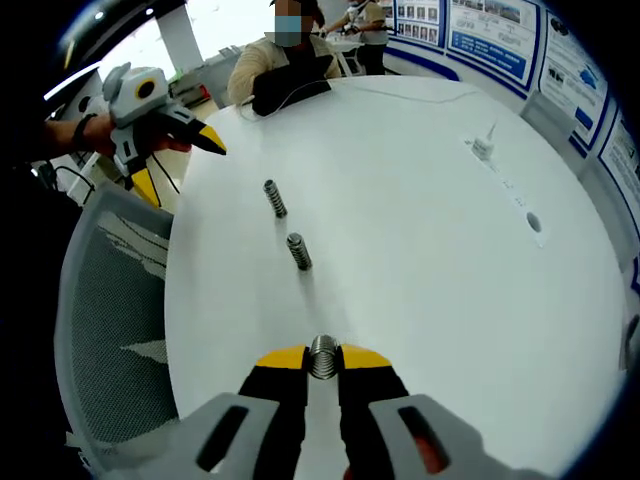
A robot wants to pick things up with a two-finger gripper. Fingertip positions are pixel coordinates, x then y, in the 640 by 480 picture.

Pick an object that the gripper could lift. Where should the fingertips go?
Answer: [[262, 207], [289, 195]]

